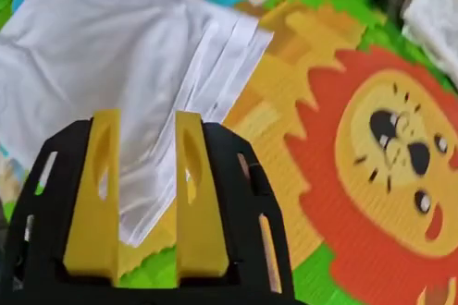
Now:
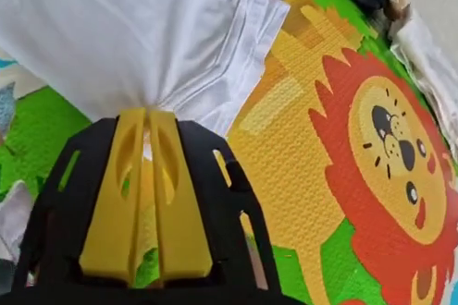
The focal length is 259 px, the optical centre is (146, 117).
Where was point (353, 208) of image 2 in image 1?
[335, 232]
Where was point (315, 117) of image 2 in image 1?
[292, 142]
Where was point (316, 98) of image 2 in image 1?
[296, 120]
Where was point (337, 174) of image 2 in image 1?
[315, 198]
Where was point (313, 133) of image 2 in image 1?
[287, 160]
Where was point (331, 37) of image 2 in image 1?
[322, 42]
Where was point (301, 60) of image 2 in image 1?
[280, 80]
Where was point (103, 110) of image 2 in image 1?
hidden
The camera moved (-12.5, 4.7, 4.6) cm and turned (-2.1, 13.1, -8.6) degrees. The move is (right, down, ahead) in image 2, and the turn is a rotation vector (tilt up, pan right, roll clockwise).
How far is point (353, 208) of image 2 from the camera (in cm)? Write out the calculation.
Match in image 1: (335, 232)
Lens distortion: too large to triangulate
Depth ≈ 27.1 cm
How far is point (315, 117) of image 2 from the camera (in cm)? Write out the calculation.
Match in image 1: (292, 142)
Lens distortion: too large to triangulate
Depth ≈ 32.7 cm
